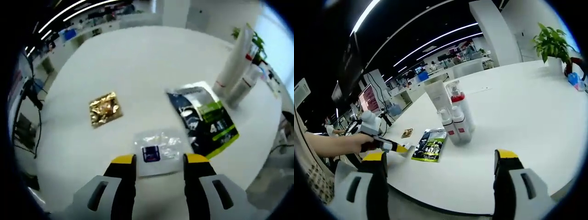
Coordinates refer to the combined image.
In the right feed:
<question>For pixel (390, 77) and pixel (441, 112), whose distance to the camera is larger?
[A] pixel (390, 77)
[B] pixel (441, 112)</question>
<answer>A</answer>
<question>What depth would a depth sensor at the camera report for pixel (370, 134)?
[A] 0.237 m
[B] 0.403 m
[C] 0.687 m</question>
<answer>A</answer>
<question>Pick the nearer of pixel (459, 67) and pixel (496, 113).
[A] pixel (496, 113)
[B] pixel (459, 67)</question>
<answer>A</answer>
